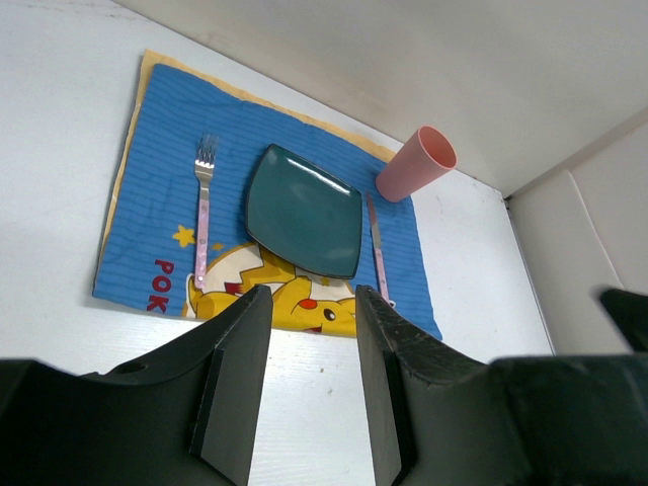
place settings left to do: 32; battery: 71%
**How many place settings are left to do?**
32 place settings

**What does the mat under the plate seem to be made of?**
Fabric

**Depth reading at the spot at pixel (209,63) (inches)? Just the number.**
23.9

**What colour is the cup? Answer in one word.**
Pink

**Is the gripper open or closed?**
Open

